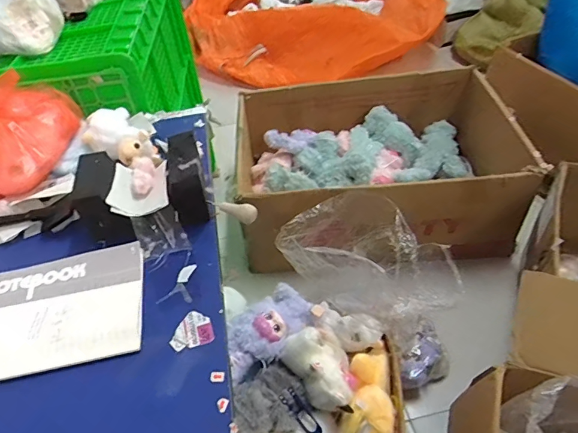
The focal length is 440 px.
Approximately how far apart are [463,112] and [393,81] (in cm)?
23.0

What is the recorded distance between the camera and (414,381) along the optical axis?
0.88m

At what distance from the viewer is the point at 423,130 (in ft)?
4.49

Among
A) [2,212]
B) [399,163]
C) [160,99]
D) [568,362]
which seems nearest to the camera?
[2,212]

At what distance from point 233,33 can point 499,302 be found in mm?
1536

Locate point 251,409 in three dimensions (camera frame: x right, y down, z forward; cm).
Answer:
(-5.4, 28.0, 63.3)

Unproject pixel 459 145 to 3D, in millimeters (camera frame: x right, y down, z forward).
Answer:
(533, -224, 1410)

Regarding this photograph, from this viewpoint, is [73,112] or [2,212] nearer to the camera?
[2,212]

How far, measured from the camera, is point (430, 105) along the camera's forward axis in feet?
4.36

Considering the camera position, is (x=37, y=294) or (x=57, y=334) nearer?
(x=57, y=334)

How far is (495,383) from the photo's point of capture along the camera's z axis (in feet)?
2.21

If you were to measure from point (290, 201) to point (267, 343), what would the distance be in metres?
0.35

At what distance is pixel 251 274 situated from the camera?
115.7 centimetres

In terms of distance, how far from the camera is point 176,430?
0.38m

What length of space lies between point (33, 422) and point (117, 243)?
20.8 centimetres

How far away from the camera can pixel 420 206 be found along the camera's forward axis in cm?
101.6

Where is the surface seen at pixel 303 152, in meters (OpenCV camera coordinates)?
(0.041, -0.183, 1.245)

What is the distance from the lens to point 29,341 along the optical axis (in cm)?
43.3

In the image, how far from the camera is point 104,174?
1.777ft

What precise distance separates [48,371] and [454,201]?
864mm

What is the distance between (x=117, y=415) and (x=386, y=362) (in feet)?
1.53

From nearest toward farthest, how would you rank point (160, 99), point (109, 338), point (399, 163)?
point (109, 338), point (160, 99), point (399, 163)
